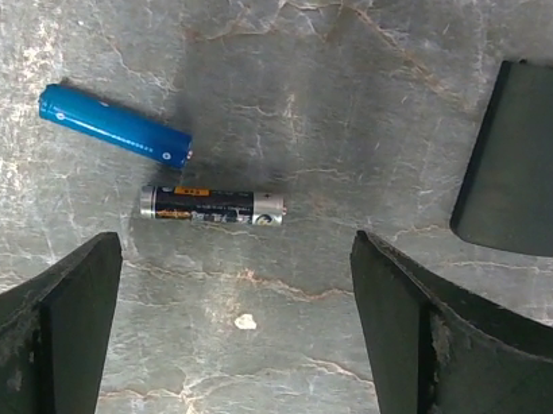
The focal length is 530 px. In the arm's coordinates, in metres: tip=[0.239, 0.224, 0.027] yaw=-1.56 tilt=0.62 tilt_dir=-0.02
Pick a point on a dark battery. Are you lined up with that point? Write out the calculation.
Dark battery: at (194, 204)
Where the gripper would land if lowered vertically: (232, 226)
Error right in the picture ≈ -0.011 m
Error up in the picture ≈ 0.010 m
Picture right, in the arm's axes = (cos(yaw), sin(yaw)) = (cos(-1.56), sin(-1.56)) = (0.011, -1.000)
Picture up, in the arm's axes = (-sin(yaw), cos(yaw)) = (1.000, 0.011)
Move = error right × picture right + error up × picture up = -0.011 × (0.011, -1.000) + 0.010 × (1.000, 0.011) = (0.010, 0.011) m
Target = tip + move = (0.239, 0.224) + (0.010, 0.011) = (0.249, 0.235) m
Distance to move = √(0.010² + 0.011²) = 0.015 m
Lined up (within 0.02 m)? 0.015 < 0.02, so yes
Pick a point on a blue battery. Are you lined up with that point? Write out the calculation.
Blue battery: at (69, 107)
Where the gripper would land if lowered vertically: (232, 226)
Error right in the picture ≈ -0.045 m
Error up in the picture ≈ 0.038 m
Picture right, in the arm's axes = (cos(yaw), sin(yaw)) = (cos(-1.56), sin(-1.56)) = (0.011, -1.000)
Picture up, in the arm's axes = (-sin(yaw), cos(yaw)) = (1.000, 0.011)
Move = error right × picture right + error up × picture up = -0.045 × (0.011, -1.000) + 0.038 × (1.000, 0.011) = (0.038, 0.045) m
Target = tip + move = (0.239, 0.224) + (0.038, 0.045) = (0.277, 0.269) m
Distance to move = √(0.038² + 0.045²) = 0.059 m
Lined up (within 0.02 m)? 0.059 ≥ 0.02, so no
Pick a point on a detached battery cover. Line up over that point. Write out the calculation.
Detached battery cover: at (550, 120)
Where the gripper would land if lowered vertically: (232, 226)
Error right in the picture ≈ 0.094 m
Error up in the picture ≈ 0.033 m
Picture right, in the arm's axes = (cos(yaw), sin(yaw)) = (cos(-1.56), sin(-1.56)) = (0.011, -1.000)
Picture up, in the arm's axes = (-sin(yaw), cos(yaw)) = (1.000, 0.011)
Move = error right × picture right + error up × picture up = 0.094 × (0.011, -1.000) + 0.033 × (1.000, 0.011) = (0.034, -0.094) m
Target = tip + move = (0.239, 0.224) + (0.034, -0.094) = (0.273, 0.130) m
Distance to move = √(0.034² + (-0.094)²) = 0.100 m
Already lined up (within 0.02 m)? 0.100 ≥ 0.02, so no
